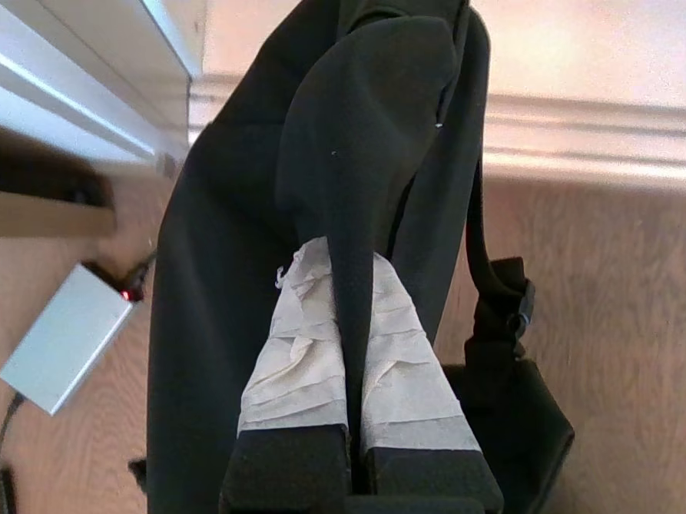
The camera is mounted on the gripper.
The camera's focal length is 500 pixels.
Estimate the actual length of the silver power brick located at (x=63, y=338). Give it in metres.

0.211 m

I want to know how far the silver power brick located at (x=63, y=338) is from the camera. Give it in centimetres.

71.7 cm

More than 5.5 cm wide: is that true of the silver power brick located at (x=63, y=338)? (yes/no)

yes

